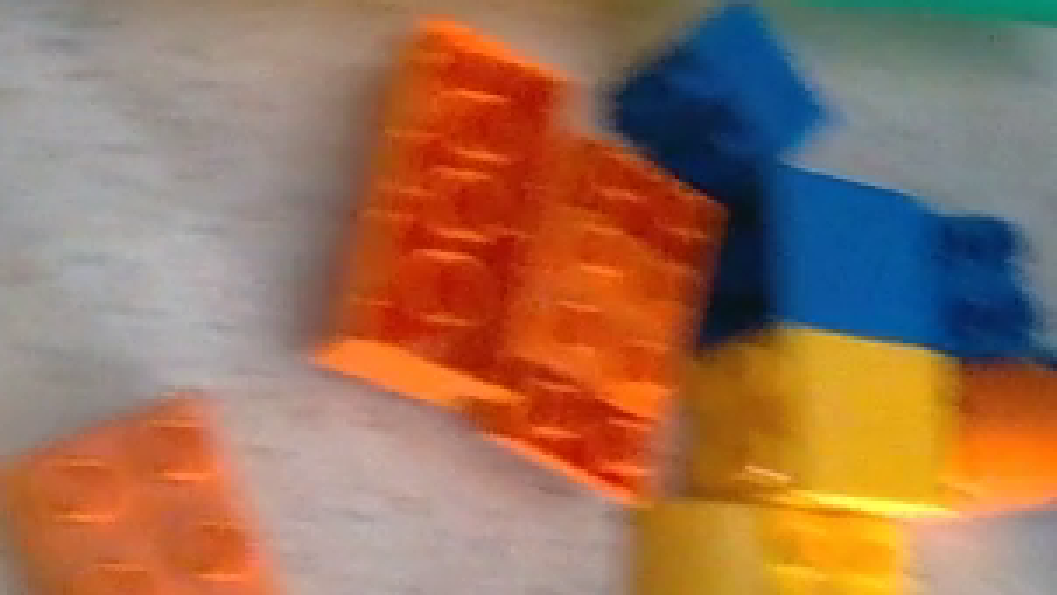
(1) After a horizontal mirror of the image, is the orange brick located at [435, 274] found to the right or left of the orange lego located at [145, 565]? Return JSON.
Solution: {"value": "left"}
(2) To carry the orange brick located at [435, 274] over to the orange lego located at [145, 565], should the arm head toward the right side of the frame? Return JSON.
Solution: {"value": "no"}
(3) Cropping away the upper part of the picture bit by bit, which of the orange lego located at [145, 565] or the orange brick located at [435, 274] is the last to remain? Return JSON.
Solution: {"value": "the orange lego"}
